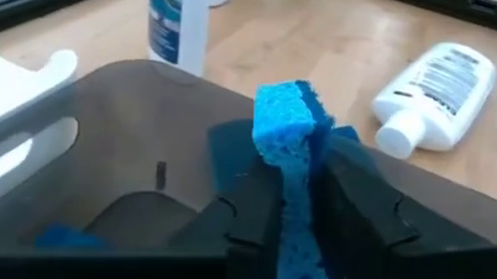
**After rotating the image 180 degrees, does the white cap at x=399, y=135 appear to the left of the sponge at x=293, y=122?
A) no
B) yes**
B) yes

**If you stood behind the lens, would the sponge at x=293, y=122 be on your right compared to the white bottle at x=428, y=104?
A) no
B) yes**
A) no

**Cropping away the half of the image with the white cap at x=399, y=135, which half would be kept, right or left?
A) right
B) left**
B) left

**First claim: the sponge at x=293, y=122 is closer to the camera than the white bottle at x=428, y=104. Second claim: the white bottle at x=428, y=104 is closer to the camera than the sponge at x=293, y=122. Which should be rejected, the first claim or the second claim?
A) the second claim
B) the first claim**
A) the second claim

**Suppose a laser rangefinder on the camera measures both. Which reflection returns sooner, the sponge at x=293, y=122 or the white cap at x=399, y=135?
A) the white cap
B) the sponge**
B) the sponge

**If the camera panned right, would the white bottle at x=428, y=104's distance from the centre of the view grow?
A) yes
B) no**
B) no

